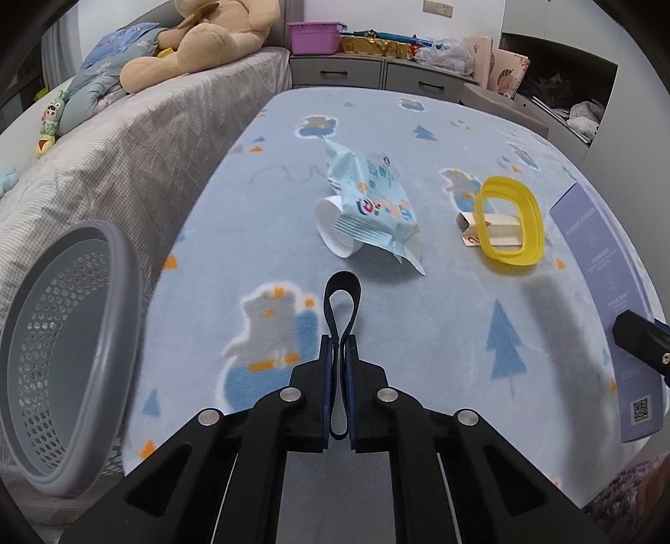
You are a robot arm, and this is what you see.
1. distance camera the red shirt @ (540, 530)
I'd need a view that shows the red shirt, and this one doesn't.
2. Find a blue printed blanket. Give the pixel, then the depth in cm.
(418, 334), 14.3 centimeters
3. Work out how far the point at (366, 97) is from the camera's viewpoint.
39.0 centimeters
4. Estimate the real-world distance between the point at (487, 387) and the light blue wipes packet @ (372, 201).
12.9 centimeters
